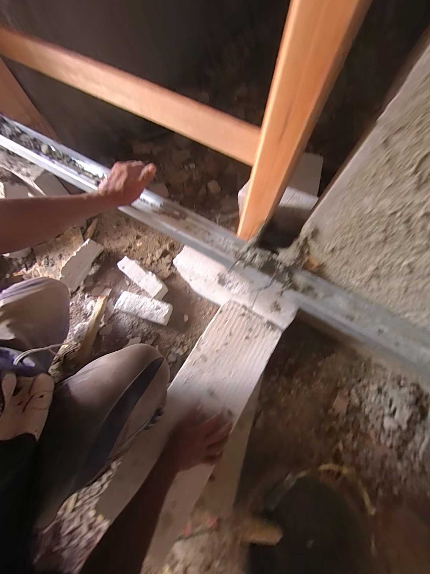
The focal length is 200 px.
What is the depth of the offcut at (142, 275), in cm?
76.0
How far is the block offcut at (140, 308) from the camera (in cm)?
74.5
